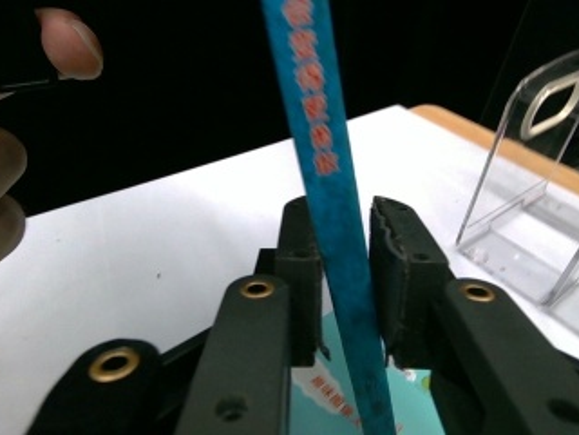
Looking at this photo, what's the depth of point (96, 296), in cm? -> Roughly 29.2 centimeters.
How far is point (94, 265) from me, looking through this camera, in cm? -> Roughly 31.5 centimeters.
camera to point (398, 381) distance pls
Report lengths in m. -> Roughly 0.213 meters.
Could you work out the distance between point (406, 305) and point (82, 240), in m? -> Roughly 0.327 meters.
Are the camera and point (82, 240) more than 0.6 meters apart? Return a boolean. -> False
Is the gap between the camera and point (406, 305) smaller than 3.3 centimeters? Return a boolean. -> False
